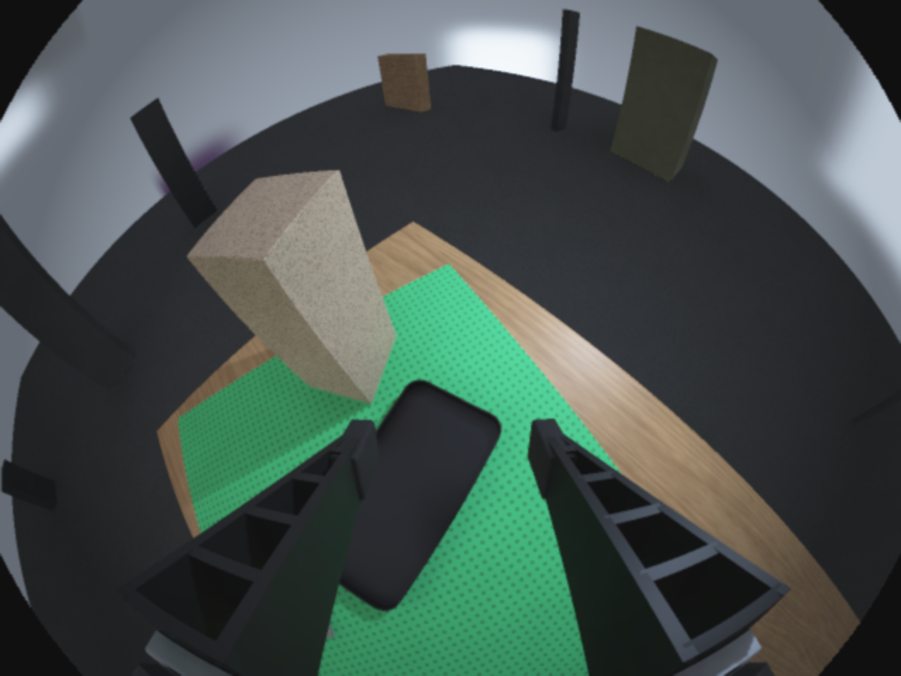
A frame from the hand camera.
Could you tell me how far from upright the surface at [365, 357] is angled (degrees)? 0
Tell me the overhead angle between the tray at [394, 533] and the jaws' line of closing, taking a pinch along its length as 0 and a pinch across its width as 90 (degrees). 60
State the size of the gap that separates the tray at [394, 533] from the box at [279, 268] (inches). 1
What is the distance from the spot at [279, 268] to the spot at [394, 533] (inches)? 9
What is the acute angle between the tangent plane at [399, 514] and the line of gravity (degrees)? 90
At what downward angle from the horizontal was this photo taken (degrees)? 59
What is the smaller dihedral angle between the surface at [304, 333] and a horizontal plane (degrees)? 90
